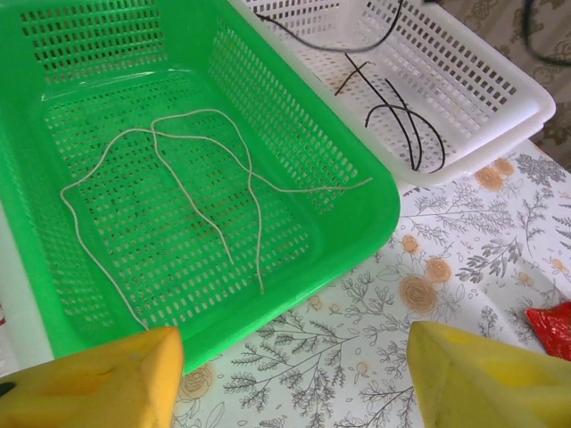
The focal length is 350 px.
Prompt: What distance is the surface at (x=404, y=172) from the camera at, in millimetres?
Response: 279 mm

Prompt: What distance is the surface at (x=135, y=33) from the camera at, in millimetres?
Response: 387 mm

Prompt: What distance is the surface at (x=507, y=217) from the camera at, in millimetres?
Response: 424 mm

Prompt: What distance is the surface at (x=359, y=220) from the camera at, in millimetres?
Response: 296 mm

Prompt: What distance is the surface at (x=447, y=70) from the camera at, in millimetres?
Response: 463 mm

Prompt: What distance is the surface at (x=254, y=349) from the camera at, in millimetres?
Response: 286 mm

